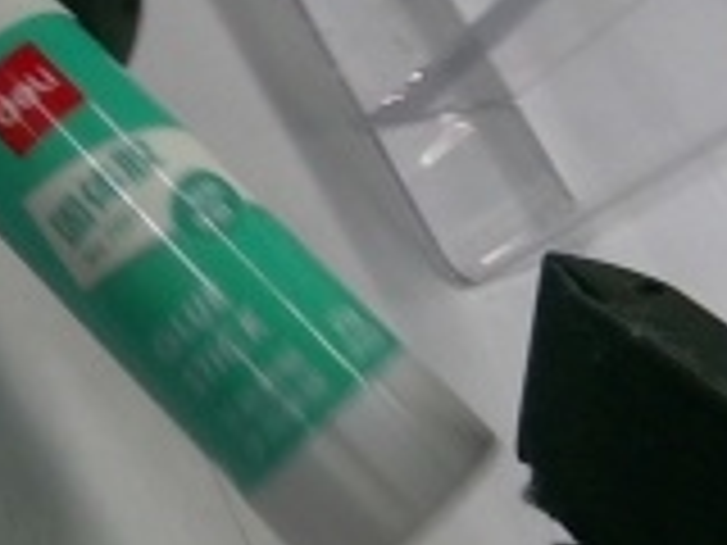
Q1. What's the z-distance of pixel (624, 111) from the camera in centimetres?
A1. 20 centimetres.

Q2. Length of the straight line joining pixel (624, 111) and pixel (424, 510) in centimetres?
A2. 11 centimetres.

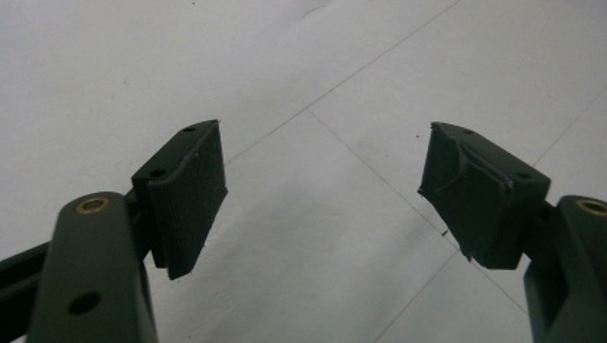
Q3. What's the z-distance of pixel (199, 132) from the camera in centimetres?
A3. 10 centimetres.

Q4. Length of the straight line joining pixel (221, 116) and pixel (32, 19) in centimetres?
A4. 14 centimetres.

